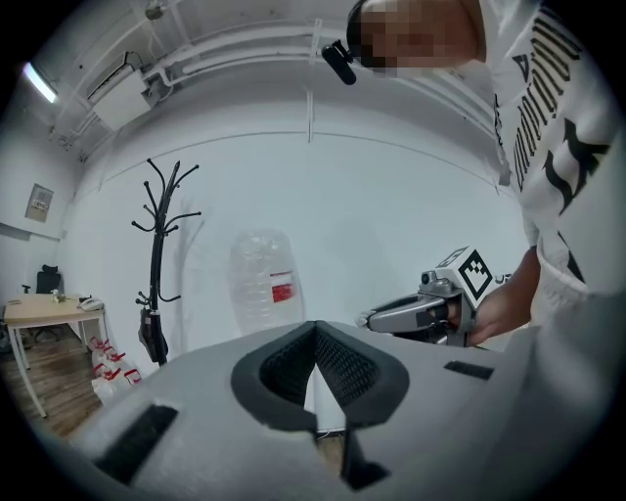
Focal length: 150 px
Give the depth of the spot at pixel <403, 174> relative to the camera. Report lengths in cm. ~91.8 cm
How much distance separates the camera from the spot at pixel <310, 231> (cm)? ~80.9 cm
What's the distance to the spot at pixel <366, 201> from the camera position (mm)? ~861 mm
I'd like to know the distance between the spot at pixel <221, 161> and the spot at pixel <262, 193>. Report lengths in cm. ~43.7 cm
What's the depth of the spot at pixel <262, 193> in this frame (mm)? ~826 mm
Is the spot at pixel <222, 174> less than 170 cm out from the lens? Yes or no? Yes
